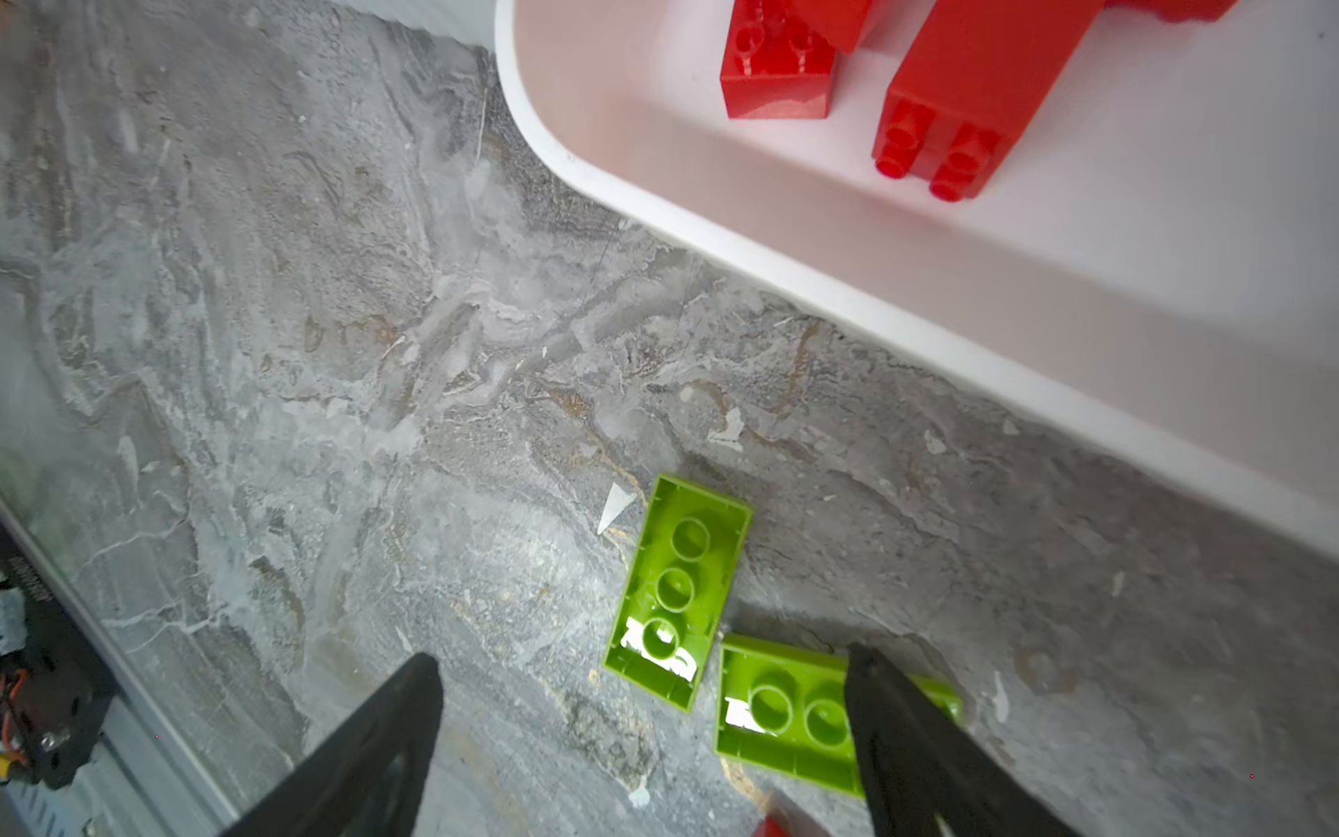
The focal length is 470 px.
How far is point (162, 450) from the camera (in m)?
0.260
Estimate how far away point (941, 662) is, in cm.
13.6
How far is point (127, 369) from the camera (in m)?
0.275
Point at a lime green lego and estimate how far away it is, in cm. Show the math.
Location: (694, 530)
Endpoints: (645, 687), (707, 490)
Size in the image = √((707 − 645)² + (687 − 490)²) = 207 px
True size ≈ 6.3 cm
Depth = focal length × true size / size in the image = 470 × 6.3 / 207 = 14.3 cm
